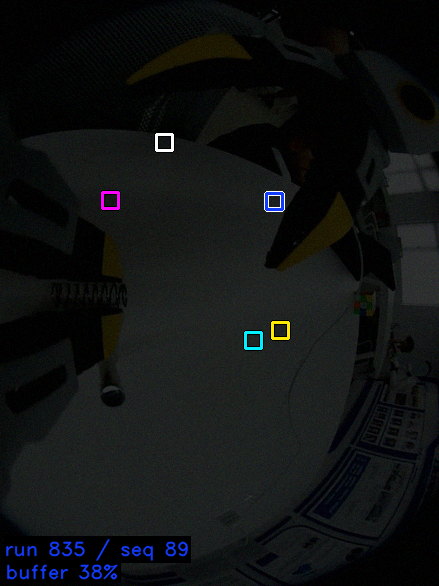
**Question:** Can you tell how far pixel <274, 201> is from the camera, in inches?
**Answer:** 8.2

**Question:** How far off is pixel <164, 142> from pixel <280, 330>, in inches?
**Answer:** 9.3

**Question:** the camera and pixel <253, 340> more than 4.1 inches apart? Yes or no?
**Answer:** Yes.

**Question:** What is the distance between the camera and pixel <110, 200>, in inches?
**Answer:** 4.4

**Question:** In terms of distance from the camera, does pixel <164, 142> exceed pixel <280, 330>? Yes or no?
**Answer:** No.

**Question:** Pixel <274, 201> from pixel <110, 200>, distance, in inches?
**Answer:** 7.3

